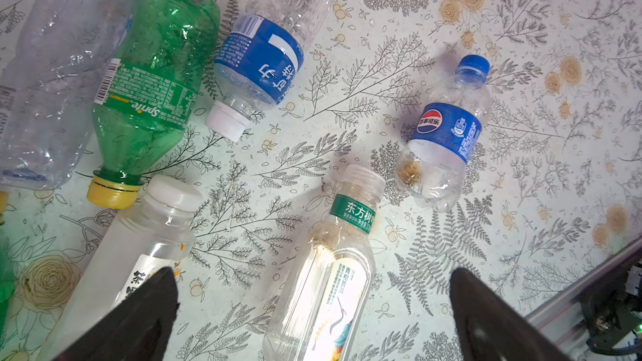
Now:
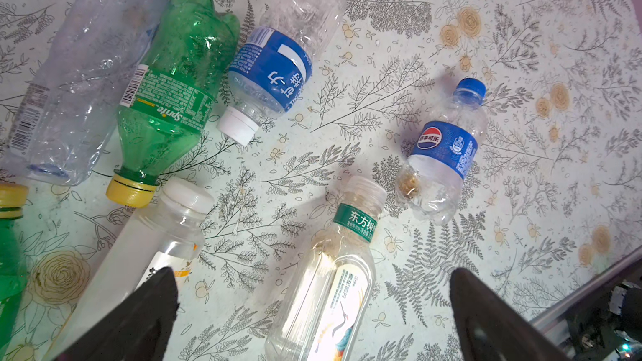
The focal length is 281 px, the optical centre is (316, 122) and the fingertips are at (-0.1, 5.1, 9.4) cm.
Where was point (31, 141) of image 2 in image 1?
[1, 145]
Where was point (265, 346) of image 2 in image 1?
[263, 342]
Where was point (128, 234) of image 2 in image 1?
[112, 237]
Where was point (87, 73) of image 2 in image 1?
[60, 71]
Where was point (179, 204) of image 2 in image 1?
[164, 204]
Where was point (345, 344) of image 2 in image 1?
[344, 340]
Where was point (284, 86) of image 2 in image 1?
[276, 79]
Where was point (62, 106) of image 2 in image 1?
[33, 107]
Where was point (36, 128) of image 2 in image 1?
[5, 131]
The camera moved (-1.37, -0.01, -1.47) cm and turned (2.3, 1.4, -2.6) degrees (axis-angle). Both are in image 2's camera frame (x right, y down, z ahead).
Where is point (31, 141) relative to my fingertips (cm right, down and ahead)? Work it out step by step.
In image 1: (1, 145)
Lens distortion: small
Corrected for the turn = (1, 145) rotated by (-2.3, -1.4, 2.6) degrees = (-17, 142)
Parallax in x = -17 - 31 = -48 px
Pixels from centre = -17 - 316 = -333 px
Depth = (focal length * move right - pixels from centre * move ahead) / parallax = (281 * (-1.37) - (-333) * (-1.47)) / (-48) = (-384.97 - 489.51) / (-48) = -874.48 / (-48) = 18.2 cm
Right of the camera ~ -18.4 cm
Down from the camera ~ 1.0 cm
From the fingertips = (right, down, depth) - fingertips = (-18.4, 1.0, 18.2) - (-0.1, 5.1, 9.4) = (-18.3, -4.1, 8.8) cm
Between the fingers? no
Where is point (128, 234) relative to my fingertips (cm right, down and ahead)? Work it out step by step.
In image 1: (112, 237)
Lens distortion: small
Corrected for the turn = (112, 237) rotated by (-2.3, -1.4, 2.6) degrees = (92, 243)
Parallax in x = 92 - 128 = -36 px
Pixels from centre = 92 - 316 = -224 px
Depth = (focal length * move right - pixels from centre * move ahead) / parallax = (281 * (-1.37) - (-224) * (-1.47)) / (-36) = (-384.97 - 329.28) / (-36) = -714.25 / (-36) = 19.8 cm
Right of the camera ~ -13.2 cm
Down from the camera ~ 7.3 cm
From the fingertips = (right, down, depth) - fingertips = (-13.2, 7.3, 19.8) - (-0.1, 5.1, 9.4) = (-13.1, 2.2, 10.4) cm
Between the fingers? no
